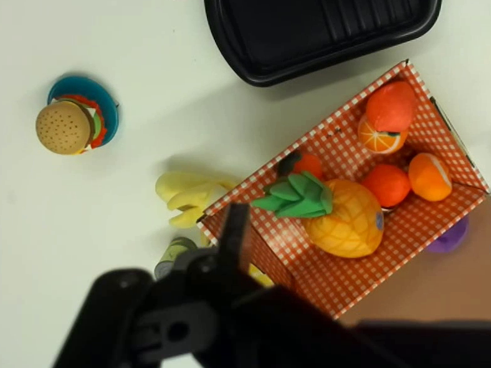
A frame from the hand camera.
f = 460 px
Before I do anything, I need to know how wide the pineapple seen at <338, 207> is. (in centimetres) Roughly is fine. My estimate is 7 centimetres.
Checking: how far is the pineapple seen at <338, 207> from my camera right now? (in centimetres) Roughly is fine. About 48 centimetres from the camera.
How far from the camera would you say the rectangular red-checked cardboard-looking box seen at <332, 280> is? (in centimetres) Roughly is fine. Roughly 53 centimetres.
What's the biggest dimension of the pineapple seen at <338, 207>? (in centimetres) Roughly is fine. It measures roughly 13 centimetres.
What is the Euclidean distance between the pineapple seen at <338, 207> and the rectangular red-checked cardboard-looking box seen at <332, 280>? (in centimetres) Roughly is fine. It's about 11 centimetres.
